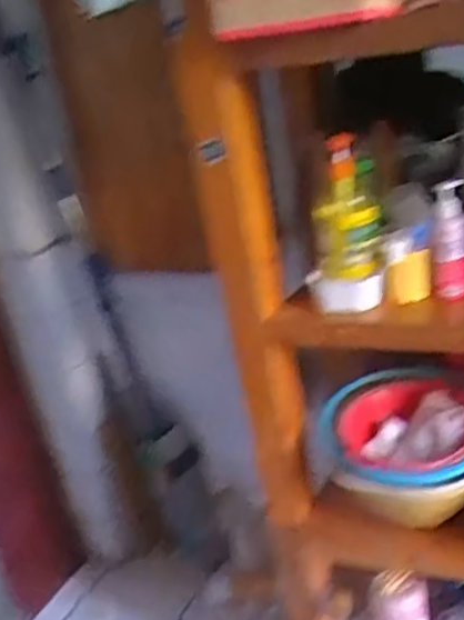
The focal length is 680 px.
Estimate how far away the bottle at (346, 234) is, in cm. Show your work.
Edge pixels: (347, 131), (346, 313)
Actual size ~ 26.9 cm
Size in pixels = sqrt((347 - 346)**2 + (313 - 131)**2) = 182 px
Distance = focal length * actual size / size in pixels = 680 * 26.9 / 182 = 100.5 cm
